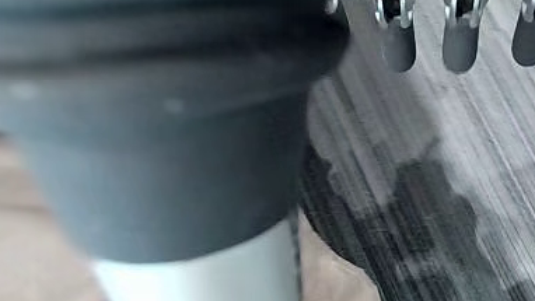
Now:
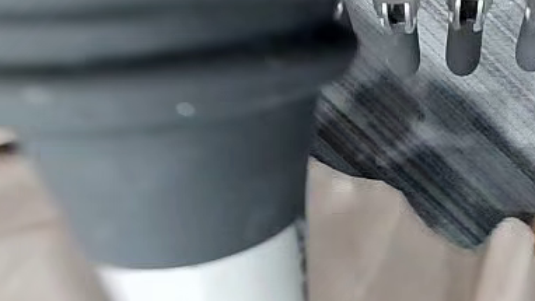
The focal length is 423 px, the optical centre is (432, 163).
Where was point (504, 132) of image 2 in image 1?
[509, 261]
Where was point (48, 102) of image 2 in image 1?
on the gripper
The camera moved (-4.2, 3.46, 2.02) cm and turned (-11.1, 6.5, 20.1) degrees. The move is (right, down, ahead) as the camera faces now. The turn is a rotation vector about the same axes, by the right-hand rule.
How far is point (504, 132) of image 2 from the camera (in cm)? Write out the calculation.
Same point in image 1: (509, 261)
Lens distortion: small
Corrected for the turn = (509, 261) rotated by (11.1, -6.5, -20.1) degrees = (474, 155)
Parallax in x = 474 - 504 = -30 px
Pixels from centre = 474 - 432 = 42 px
Depth = (focal length * move right - pixels from centre * move ahead) / parallax = (423 * (-4.2) - 42 * 2.02) / (-30) = (-1776.6 - 84.84) / (-30) = -1861.44 / (-30) = 62.0 cm
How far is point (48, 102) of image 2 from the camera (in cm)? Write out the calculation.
Same point in image 1: it moves with the camera, so can't triangulate
Depth ~ 4.3 cm
